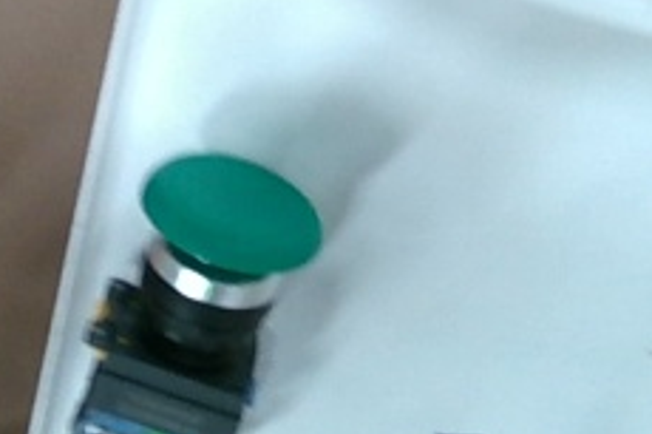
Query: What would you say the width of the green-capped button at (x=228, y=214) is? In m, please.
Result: Maybe 0.025 metres.
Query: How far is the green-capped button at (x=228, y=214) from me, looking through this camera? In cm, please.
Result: 23.8 centimetres, roughly.
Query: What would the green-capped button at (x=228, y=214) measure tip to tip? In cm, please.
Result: About 3.9 centimetres, I think.
